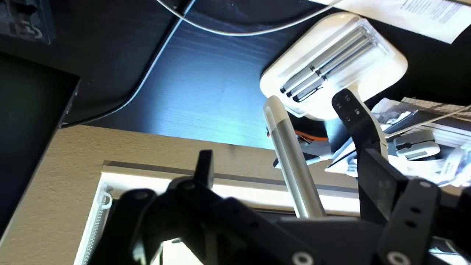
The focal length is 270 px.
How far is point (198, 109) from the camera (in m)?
0.49
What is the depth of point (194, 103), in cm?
47.9
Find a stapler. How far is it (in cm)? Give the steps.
Position in the image: (416, 145)
Edge pixels: (413, 132), (419, 158)
Apparent span = √((419 - 413)² + (158 - 132)²) = 27 px
True span ≈ 4.6 cm
Depth = focal length × true span / apparent span = 270 × 4.6 / 27 = 46.0 cm
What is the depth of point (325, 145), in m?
0.52
